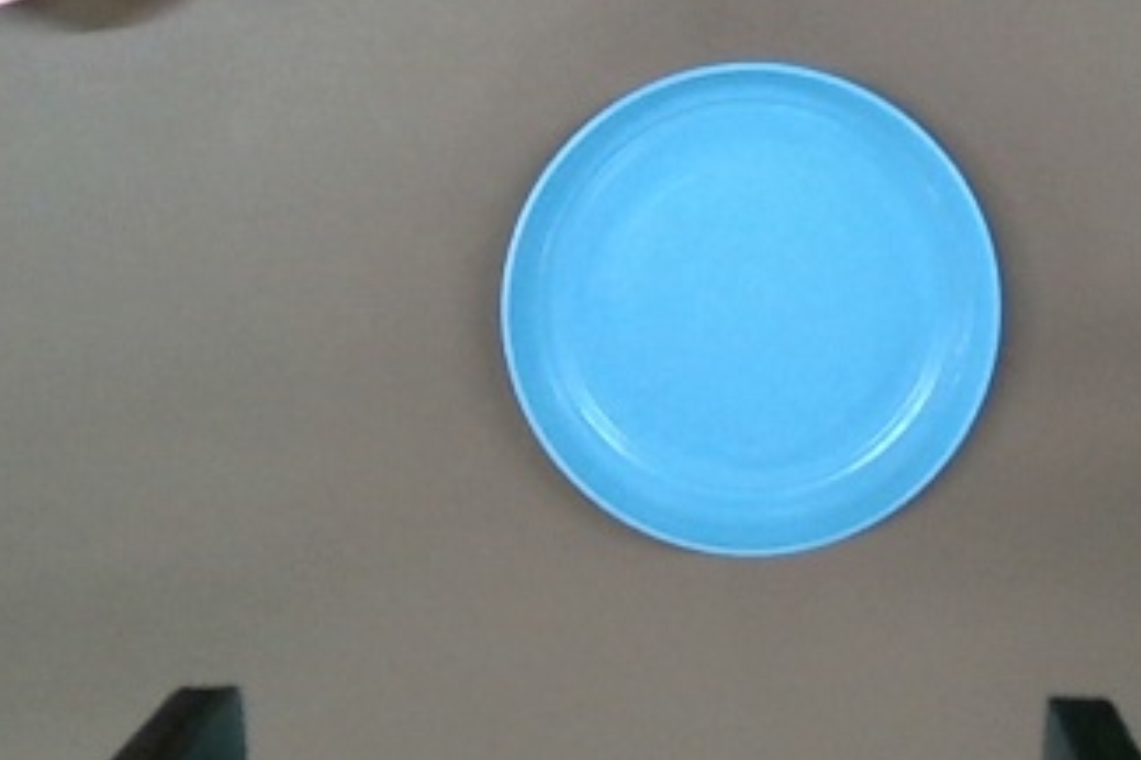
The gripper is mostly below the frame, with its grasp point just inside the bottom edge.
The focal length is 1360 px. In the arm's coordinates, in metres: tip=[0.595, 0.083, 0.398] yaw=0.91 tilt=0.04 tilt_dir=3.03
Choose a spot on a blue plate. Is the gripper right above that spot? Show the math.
Blue plate: pixel (750, 267)
Where the gripper would land: (734, 307)
Error right in the image: about 0.006 m
Error up in the image: about 0.016 m
Image right, in the arm's axes = (cos(yaw), sin(yaw)) = (cos(0.91), sin(0.91)) = (0.614, 0.790)
Image up, in the arm's axes = (-sin(yaw), cos(yaw)) = (-0.790, 0.614)
Move = error right * image right + error up * image up = 0.006 * (0.614, 0.790) + 0.016 * (-0.790, 0.614) = (-0.009, 0.015) m
Target = tip + move = (0.595, 0.083) + (-0.009, 0.015) = (0.586, 0.098) m
Length of the move = sqrt((-0.009)^2 + 0.015^2) = 0.017 m
Lined up (within 0.02 m)? 0.017 < 0.02, so yes
